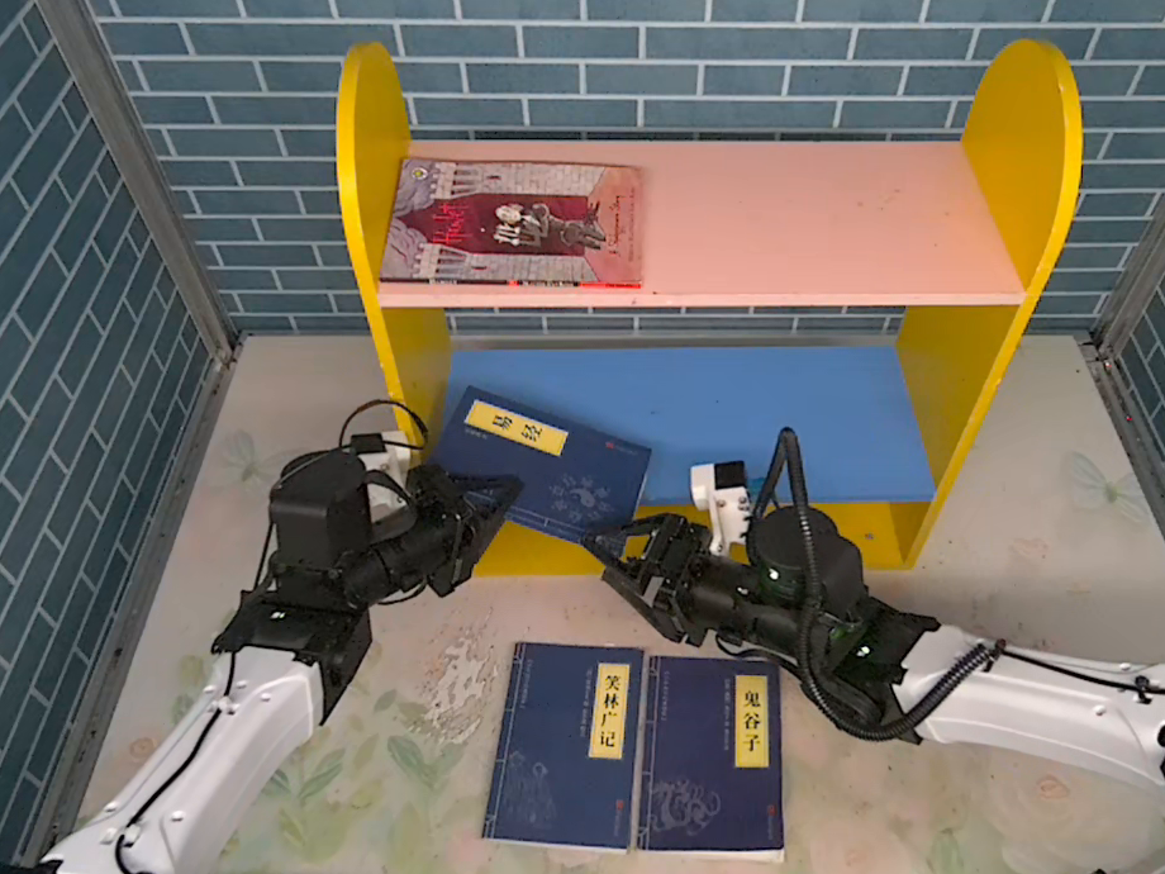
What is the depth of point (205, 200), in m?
1.130
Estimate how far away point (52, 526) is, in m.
0.915
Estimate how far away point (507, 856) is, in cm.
82.8
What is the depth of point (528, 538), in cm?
79.4
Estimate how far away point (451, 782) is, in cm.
87.2
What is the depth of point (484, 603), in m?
0.995
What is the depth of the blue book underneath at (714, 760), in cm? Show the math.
Real size ≈ 13.4 cm
Edge pixels: (642, 760), (787, 760)
Size in the image = 787 - 642 = 145 px
Focal length ≈ 930 px
Depth = focal length * real size / size in the image = 930 * 13.4 / 145 = 85.9 cm
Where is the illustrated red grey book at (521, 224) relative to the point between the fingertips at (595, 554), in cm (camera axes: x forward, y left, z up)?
-4.5, 5.8, 26.8
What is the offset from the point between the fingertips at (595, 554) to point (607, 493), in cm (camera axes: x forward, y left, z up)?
5.5, -0.8, 4.7
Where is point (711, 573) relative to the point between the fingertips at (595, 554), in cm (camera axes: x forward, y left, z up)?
-6.7, -9.2, -0.5
